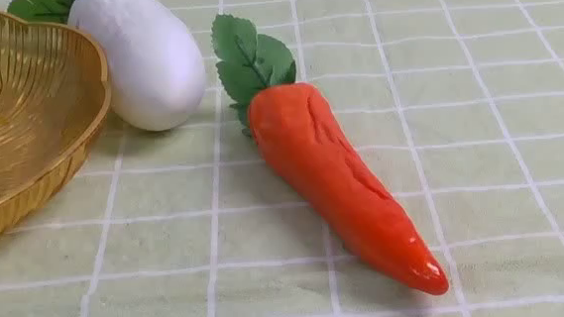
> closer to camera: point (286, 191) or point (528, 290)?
Point (528, 290).
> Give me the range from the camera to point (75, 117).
17 inches.
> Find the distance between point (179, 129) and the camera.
18 inches.
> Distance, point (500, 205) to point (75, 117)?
8 inches.
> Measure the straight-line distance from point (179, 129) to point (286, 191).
3 inches.
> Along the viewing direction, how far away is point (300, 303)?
14 inches.
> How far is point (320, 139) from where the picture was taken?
15 inches.
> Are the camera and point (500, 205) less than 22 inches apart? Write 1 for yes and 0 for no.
1
